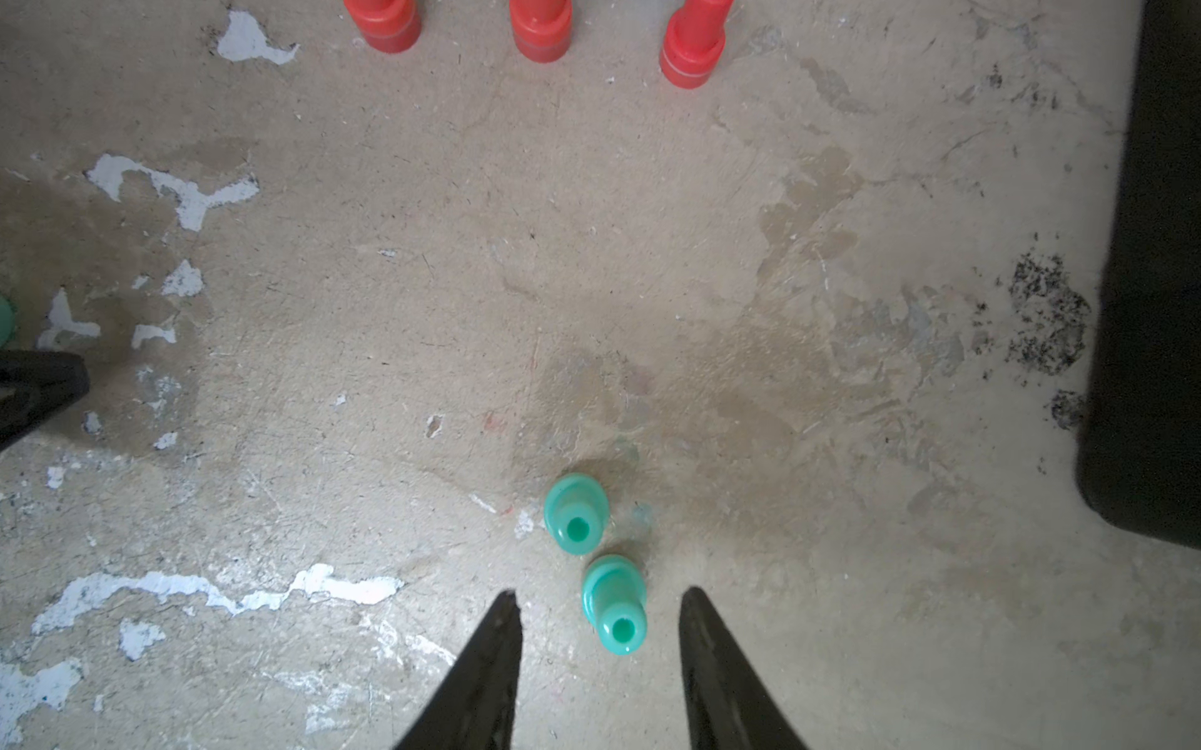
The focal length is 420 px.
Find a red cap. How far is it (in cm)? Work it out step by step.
Pixel: (694, 42)
Endpoints: (665, 35), (724, 47)
Span in pixels = √((724 - 665)² + (47 - 35)²) = 60 px
Physical span ≈ 2.6 cm
Distance = focal length · physical span / span in pixels = 420 · 2.6 / 60 = 18.2 cm
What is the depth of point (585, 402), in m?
0.18
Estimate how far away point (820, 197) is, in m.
0.20
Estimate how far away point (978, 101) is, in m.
0.21
